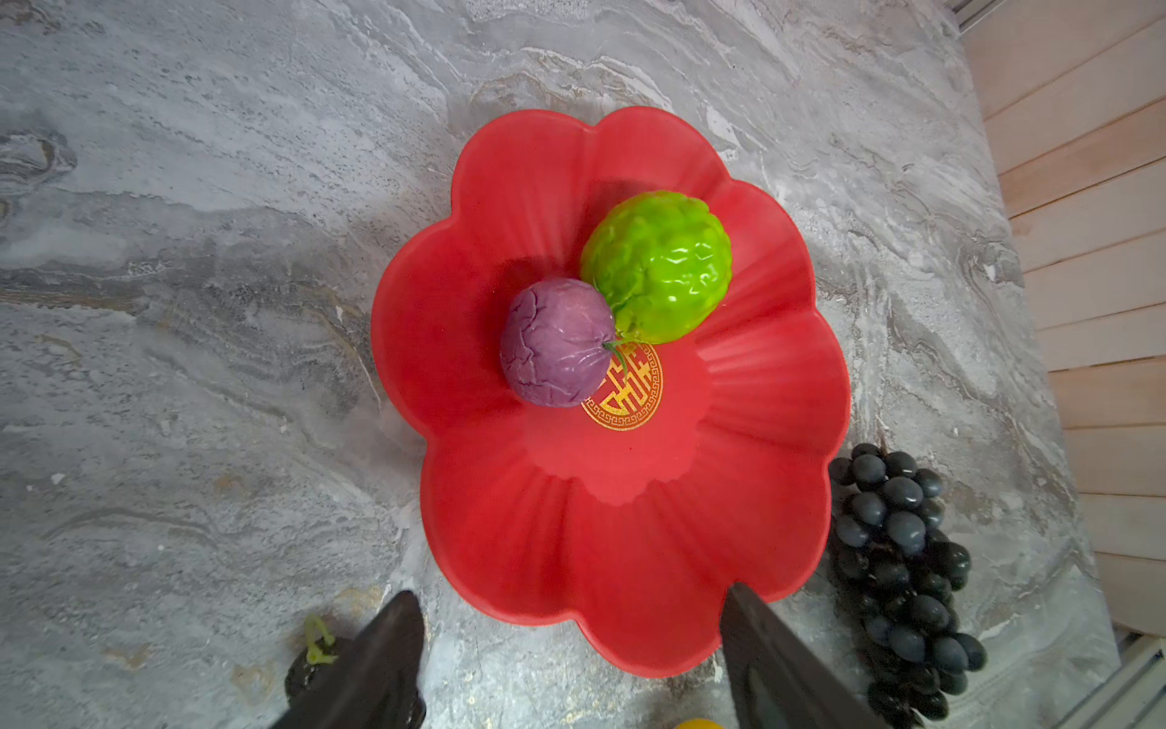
### 7 cm of clearance, enough for the wrinkled purple round fruit at <560, 325>? Yes or no?
yes

### Which is the more distant of the red petalled fruit bowl at <601, 512> and the wrinkled purple round fruit at <560, 325>?
red petalled fruit bowl

